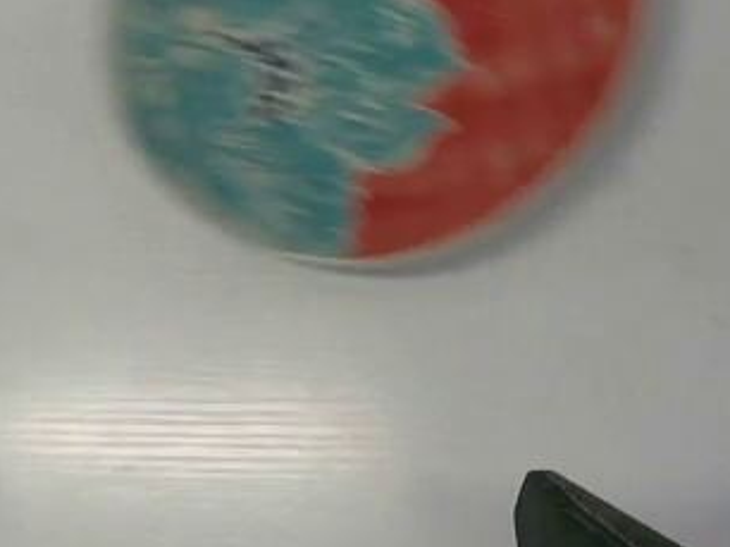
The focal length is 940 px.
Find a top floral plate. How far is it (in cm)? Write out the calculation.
Position in the image: (380, 1)
Opposite edges: (115, 32), (635, 32)
Size in the image = 635 - 115 = 520 px
Real size ≈ 19.8 cm
Distance = focal length * real size / size in the image = 940 * 19.8 / 520 = 35.8 cm
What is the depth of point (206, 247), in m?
0.383
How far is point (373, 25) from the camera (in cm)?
34.8
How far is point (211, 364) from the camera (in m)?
0.379
